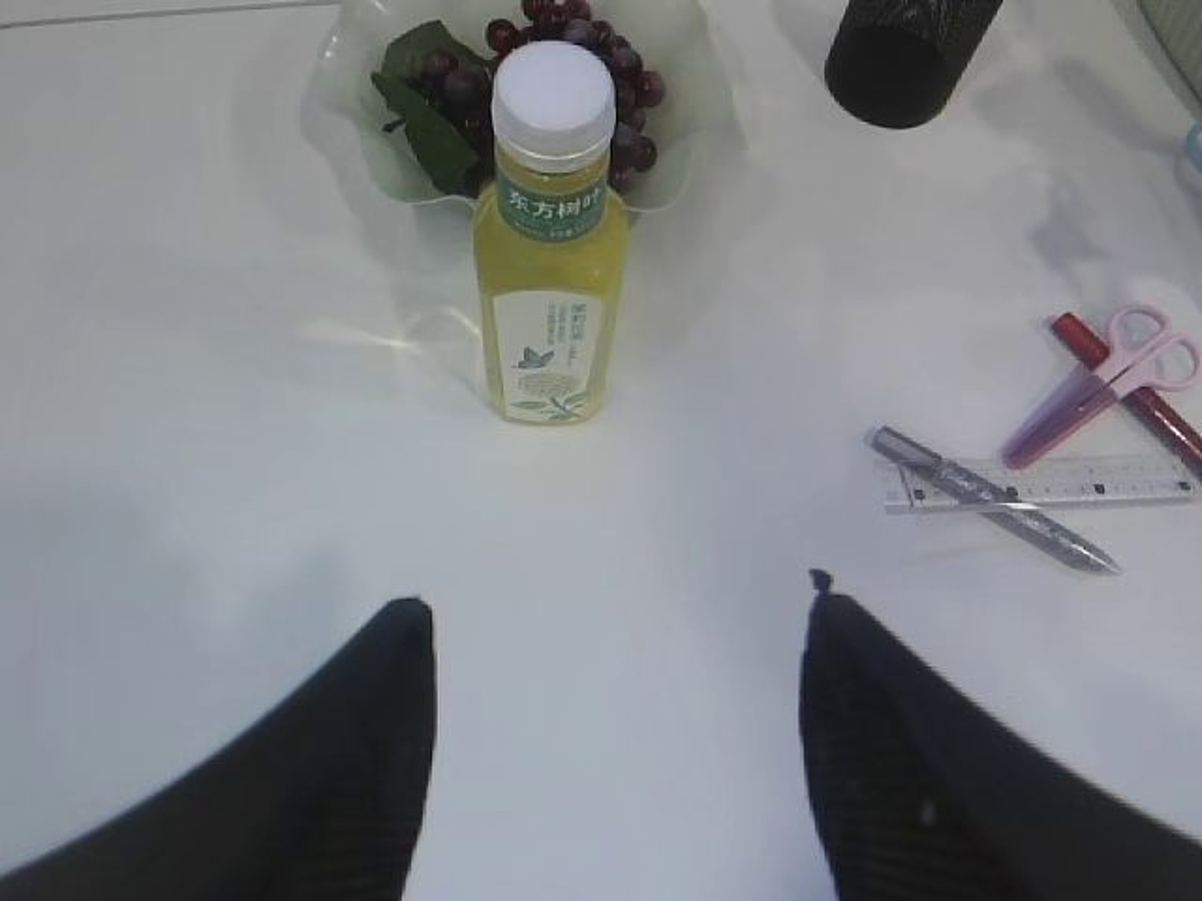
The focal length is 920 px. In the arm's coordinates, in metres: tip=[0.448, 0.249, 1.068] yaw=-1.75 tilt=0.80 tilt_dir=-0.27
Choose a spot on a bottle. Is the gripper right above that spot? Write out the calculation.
Bottle: at (549, 233)
Spot straight below the gripper: (543, 788)
Error right in the picture: about -0.008 m
Error up in the picture: about 0.179 m
Picture right, in the arm's axes = (cos(yaw), sin(yaw)) = (cos(-1.75), sin(-1.75)) = (-0.178, -0.984)
Picture up, in the arm's axes = (-sin(yaw), cos(yaw)) = (0.984, -0.178)
Move = error right * picture right + error up * picture up = -0.008 * (-0.178, -0.984) + 0.179 * (0.984, -0.178) = (0.178, -0.024) m
Goal = tip + move = (0.448, 0.249) + (0.178, -0.024) = (0.626, 0.225) m
Distance to move = sqrt(0.178^2 + (-0.024)^2) = 0.180 m
Lined up (within 0.02 m)? 0.180 >= 0.02, so no
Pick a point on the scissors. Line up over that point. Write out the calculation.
Scissors: at (1086, 395)
Spot straight below the gripper: (543, 788)
Error right in the picture: about 0.278 m
Error up in the picture: about 0.195 m
Picture right, in the arm's axes = (cos(yaw), sin(yaw)) = (cos(-1.75), sin(-1.75)) = (-0.178, -0.984)
Picture up, in the arm's axes = (-sin(yaw), cos(yaw)) = (0.984, -0.178)
Move = error right * picture right + error up * picture up = 0.278 * (-0.178, -0.984) + 0.195 * (0.984, -0.178) = (0.142, -0.308) m
Goal = tip + move = (0.448, 0.249) + (0.142, -0.308) = (0.590, -0.059) m
Distance to move = sqrt(0.142^2 + (-0.308)^2) = 0.339 m
Lined up before moving (within 0.02 m)? 0.339 >= 0.02, so no
